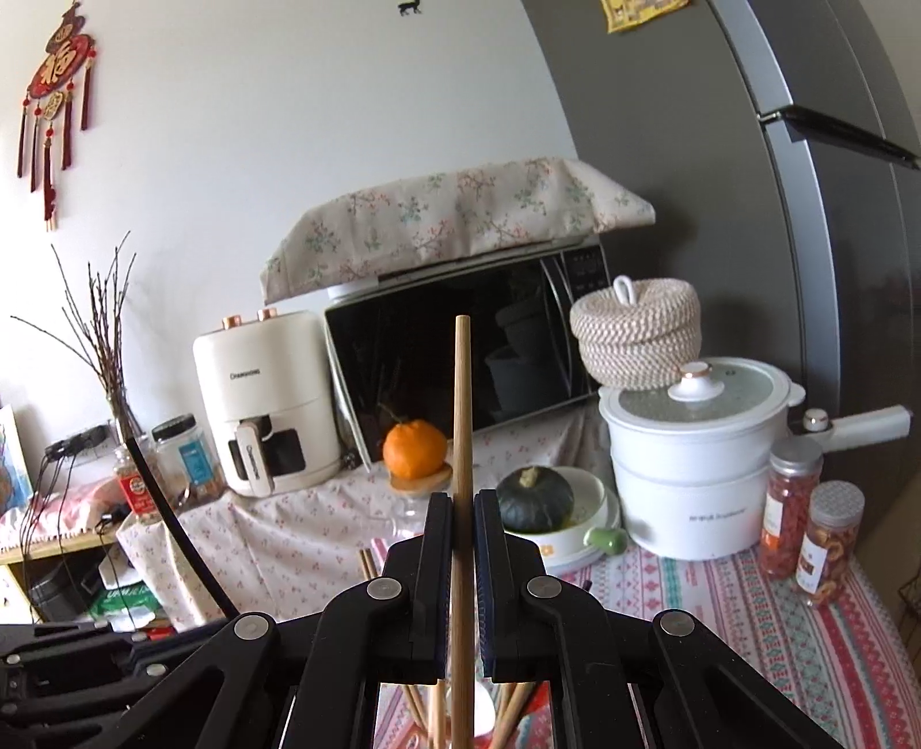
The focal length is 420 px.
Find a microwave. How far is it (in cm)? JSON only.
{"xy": [391, 334], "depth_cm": 61.0}
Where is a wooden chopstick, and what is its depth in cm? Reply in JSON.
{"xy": [461, 492], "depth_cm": 12.3}
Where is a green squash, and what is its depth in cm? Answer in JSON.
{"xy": [535, 498], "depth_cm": 48.1}
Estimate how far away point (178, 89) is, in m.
0.70
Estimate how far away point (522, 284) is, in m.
0.64
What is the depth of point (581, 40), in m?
0.69
